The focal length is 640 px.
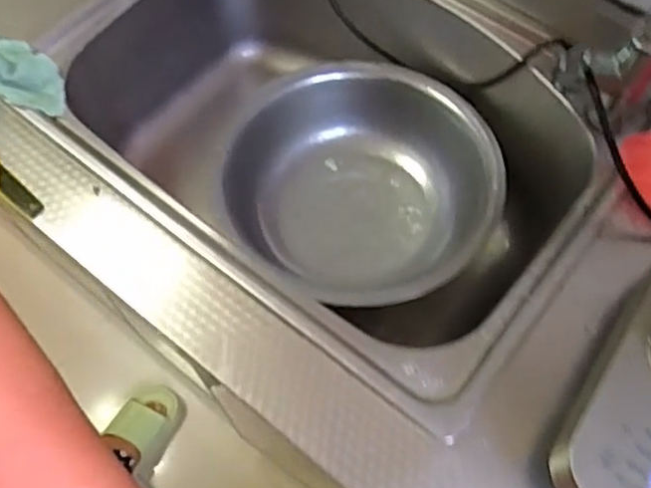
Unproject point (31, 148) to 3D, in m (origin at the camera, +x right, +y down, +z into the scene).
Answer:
(-0.278, -0.090, 0.603)

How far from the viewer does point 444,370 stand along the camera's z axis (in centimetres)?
51.0

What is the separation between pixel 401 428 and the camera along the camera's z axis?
48.9cm

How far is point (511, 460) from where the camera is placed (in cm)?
47.9

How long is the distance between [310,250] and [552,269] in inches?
12.15

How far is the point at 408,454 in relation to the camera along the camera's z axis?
1.579 feet

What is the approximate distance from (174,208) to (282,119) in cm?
26.9

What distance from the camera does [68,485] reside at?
29.9 centimetres

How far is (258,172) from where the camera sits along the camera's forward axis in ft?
2.622

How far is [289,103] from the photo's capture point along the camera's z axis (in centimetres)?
79.9

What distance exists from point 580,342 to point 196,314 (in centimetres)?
31.6

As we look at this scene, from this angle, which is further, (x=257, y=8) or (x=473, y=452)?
(x=257, y=8)

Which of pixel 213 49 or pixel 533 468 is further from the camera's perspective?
pixel 213 49

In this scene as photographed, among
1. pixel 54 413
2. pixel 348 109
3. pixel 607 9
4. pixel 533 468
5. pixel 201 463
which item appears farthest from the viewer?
pixel 201 463

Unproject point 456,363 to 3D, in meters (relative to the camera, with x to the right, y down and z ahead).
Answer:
(0.105, 0.095, 0.512)

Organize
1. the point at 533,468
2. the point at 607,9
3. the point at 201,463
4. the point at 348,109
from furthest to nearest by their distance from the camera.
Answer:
the point at 201,463 > the point at 348,109 > the point at 607,9 > the point at 533,468

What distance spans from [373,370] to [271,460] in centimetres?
78.5

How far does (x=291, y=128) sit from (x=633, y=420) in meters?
0.523

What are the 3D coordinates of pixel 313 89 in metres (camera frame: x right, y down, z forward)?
(-0.015, -0.192, 0.792)

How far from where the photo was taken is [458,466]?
18.71 inches

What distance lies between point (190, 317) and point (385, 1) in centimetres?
47.8

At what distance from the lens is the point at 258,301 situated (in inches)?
20.97

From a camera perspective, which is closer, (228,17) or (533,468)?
(533,468)
